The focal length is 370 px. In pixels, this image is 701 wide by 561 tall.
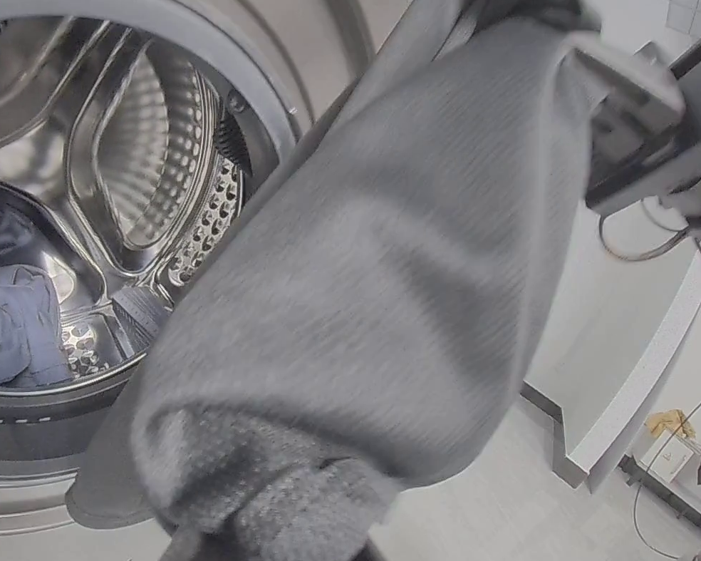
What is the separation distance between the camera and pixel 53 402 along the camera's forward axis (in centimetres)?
24.4

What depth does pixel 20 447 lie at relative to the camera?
19.1 cm

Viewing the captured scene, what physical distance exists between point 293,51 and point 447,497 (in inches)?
46.18

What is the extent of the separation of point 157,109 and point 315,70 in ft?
1.05

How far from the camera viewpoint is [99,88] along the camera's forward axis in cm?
31.5

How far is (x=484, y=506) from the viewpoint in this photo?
1.06 metres

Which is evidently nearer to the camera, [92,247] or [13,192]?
[13,192]

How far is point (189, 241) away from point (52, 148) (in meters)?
0.24

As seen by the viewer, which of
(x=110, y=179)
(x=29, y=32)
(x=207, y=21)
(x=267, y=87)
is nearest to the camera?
(x=207, y=21)

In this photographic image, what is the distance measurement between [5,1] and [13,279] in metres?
0.40

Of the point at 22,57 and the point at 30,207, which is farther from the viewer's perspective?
the point at 30,207

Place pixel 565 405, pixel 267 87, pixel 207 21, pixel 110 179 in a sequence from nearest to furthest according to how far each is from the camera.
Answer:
1. pixel 207 21
2. pixel 267 87
3. pixel 110 179
4. pixel 565 405

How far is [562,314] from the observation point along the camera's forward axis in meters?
2.26

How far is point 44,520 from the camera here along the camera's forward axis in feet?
0.70

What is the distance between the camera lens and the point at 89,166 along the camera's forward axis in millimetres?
351

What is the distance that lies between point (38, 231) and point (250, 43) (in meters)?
0.39

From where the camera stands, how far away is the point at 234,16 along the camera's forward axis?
151 mm

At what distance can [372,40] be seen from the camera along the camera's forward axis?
0.704 ft

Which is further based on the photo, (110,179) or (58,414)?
(110,179)

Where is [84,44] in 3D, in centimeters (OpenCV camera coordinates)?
(-27.7, -25.6, 27.9)

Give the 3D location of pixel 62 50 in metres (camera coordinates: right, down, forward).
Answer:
(-0.294, -0.245, 0.265)

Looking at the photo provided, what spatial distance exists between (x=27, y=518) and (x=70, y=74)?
0.44 meters

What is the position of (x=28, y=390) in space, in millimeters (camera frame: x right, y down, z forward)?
(-267, 103, 233)
